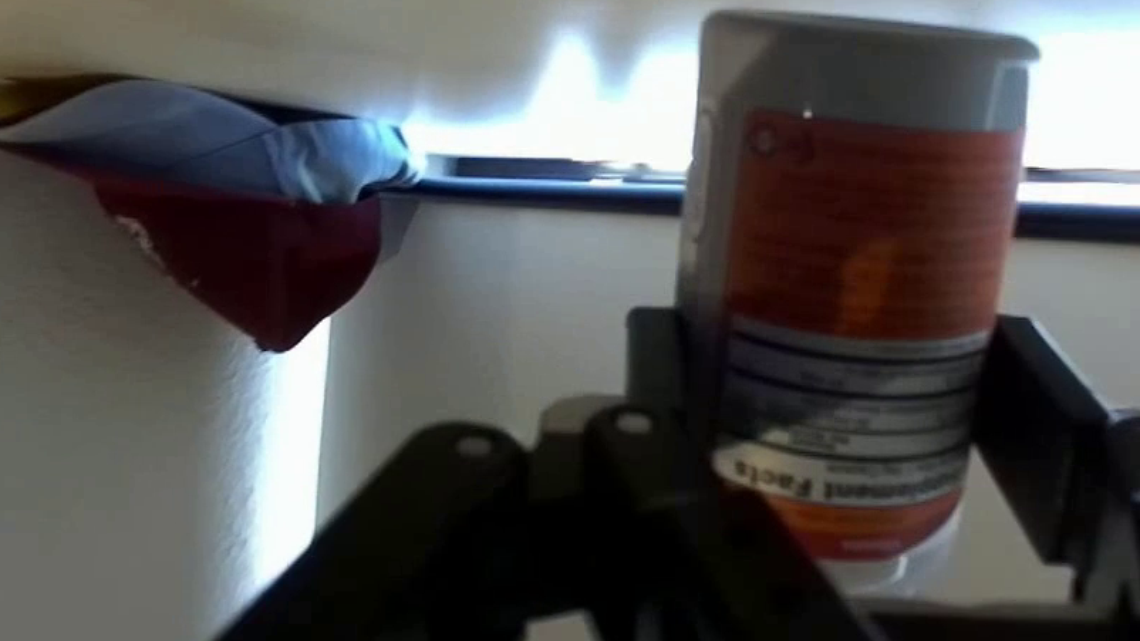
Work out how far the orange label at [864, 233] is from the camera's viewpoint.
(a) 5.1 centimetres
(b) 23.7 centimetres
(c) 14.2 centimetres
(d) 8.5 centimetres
c
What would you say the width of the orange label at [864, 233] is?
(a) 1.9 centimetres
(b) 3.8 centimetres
b
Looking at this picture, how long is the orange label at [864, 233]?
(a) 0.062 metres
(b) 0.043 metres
a
